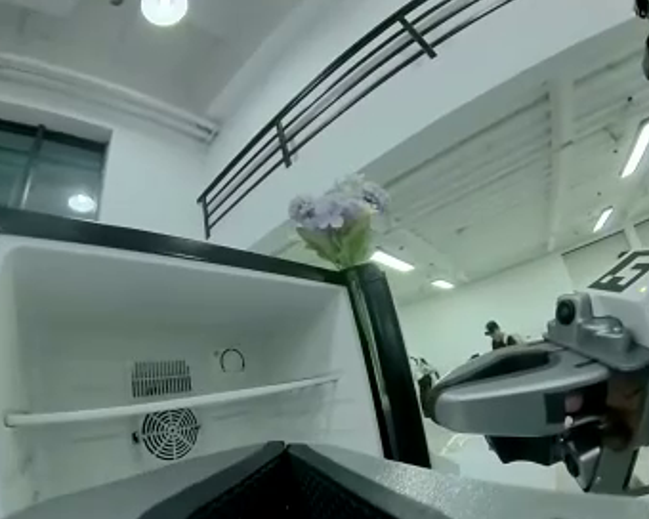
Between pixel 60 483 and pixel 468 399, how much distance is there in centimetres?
40.6

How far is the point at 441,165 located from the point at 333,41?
1.75 m

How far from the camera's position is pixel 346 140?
231.9cm

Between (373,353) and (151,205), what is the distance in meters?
3.52

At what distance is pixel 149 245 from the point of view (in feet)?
0.68

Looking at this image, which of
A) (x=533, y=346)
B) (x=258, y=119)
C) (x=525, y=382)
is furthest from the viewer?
(x=258, y=119)

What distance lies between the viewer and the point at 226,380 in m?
0.41

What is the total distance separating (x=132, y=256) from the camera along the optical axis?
0.19 metres

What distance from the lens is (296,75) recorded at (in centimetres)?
304.3

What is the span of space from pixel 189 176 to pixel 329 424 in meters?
4.05

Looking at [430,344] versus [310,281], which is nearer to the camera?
[310,281]

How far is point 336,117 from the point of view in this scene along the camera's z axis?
8.034 ft

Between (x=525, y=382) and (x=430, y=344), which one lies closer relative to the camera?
(x=525, y=382)

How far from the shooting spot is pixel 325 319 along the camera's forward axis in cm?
39.7

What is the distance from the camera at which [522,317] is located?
515.1 centimetres

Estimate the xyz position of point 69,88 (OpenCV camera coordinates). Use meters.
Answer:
(-3.016, -2.279, 2.578)

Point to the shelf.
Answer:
(167, 403)

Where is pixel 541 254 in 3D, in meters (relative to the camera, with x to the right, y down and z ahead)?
(4.406, -0.227, 5.290)
